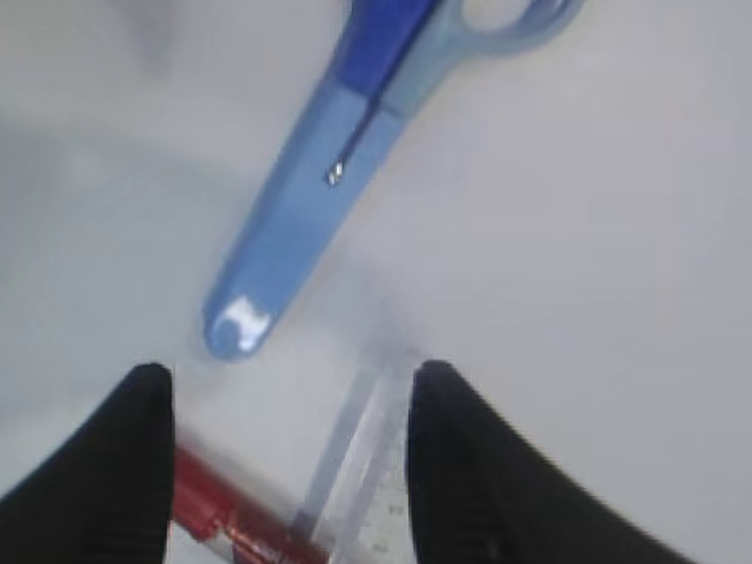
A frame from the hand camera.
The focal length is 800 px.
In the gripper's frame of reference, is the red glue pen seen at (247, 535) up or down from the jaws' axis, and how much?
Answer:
Down 2.6 in.
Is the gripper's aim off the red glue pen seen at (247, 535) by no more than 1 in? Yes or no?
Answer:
No.
